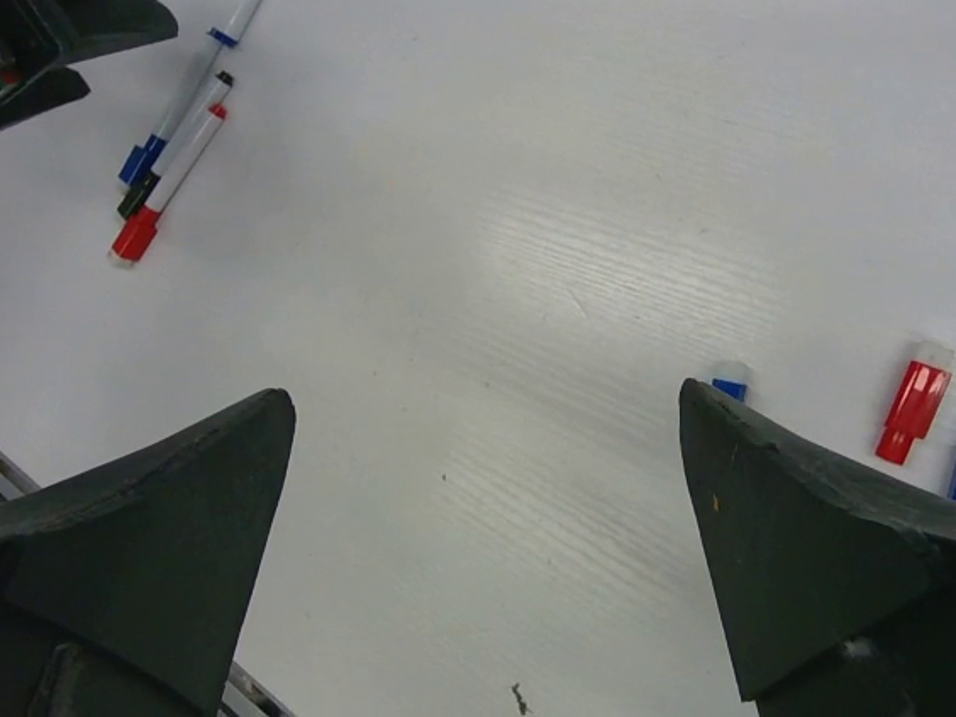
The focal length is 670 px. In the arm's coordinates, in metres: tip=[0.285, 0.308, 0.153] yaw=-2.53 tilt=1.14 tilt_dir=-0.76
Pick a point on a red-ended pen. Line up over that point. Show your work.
Red-ended pen: at (928, 377)
Where the gripper would land: (626, 428)
Gap right in the image ≈ 0.102 m
Gap up in the image ≈ 0.011 m
Image right, in the arm's axes = (cos(yaw), sin(yaw)) = (cos(-2.53), sin(-2.53)) = (-0.819, -0.574)
Image up, in the arm's axes = (-sin(yaw), cos(yaw)) = (0.574, -0.819)
Move = gap right * image right + gap up * image up = 0.102 * (-0.819, -0.574) + 0.011 * (0.574, -0.819) = (-0.077, -0.068) m
Target = tip + move = (0.285, 0.308) + (-0.077, -0.068) = (0.208, 0.240) m
Distance to move = sqrt((-0.077)^2 + (-0.068)^2) = 0.103 m
Already lined up (within 0.02 m)? 0.103 >= 0.02, so no
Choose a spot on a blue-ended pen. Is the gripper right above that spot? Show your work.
Blue-ended pen: at (219, 39)
Where the gripper would land: (626, 428)
Gap right in the image ≈ -0.217 m
Gap up in the image ≈ 0.225 m
Image right, in the arm's axes = (cos(yaw), sin(yaw)) = (cos(-2.53), sin(-2.53)) = (-0.819, -0.574)
Image up, in the arm's axes = (-sin(yaw), cos(yaw)) = (0.574, -0.819)
Move = gap right * image right + gap up * image up = -0.217 * (-0.819, -0.574) + 0.225 * (0.574, -0.819) = (0.307, -0.060) m
Target = tip + move = (0.285, 0.308) + (0.307, -0.060) = (0.592, 0.248) m
Distance to move = sqrt(0.307^2 + (-0.060)^2) = 0.313 m
Lined up (within 0.02 m)? 0.313 >= 0.02, so no
